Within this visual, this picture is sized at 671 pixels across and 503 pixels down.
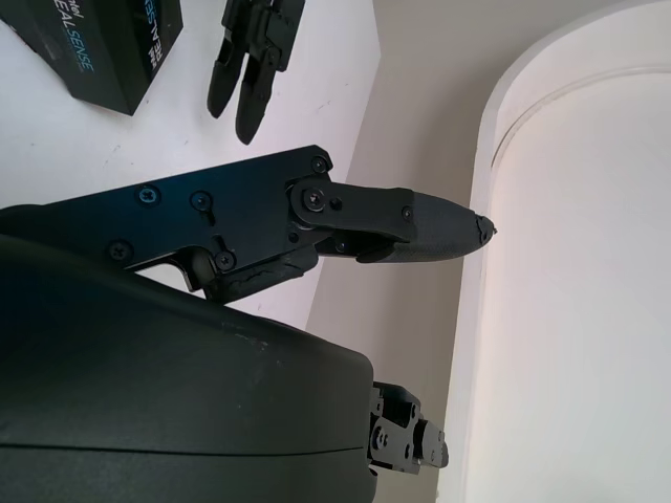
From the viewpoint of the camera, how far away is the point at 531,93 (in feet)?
3.14

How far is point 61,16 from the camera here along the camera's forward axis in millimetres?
213

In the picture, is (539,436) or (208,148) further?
(539,436)

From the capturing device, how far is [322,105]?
28.39 inches

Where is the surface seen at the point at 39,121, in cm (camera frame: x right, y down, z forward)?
(-18.8, -8.1, 25.2)

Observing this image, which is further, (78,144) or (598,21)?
(598,21)

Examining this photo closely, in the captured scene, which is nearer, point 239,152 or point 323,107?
point 239,152

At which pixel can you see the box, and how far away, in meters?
[99,47], 0.237 meters

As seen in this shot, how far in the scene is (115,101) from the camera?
0.27 meters

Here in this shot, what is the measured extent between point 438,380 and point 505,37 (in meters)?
0.83

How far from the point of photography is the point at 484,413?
2.343 ft

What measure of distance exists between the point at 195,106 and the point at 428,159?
636 mm

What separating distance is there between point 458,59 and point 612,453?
885 millimetres

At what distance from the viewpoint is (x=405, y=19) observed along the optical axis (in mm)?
1103

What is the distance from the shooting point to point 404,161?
37.14 inches

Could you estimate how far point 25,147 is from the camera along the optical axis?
9.75 inches

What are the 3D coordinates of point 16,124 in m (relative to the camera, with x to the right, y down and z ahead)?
(-0.193, -0.076, 0.240)

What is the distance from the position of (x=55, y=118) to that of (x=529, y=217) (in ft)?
2.69
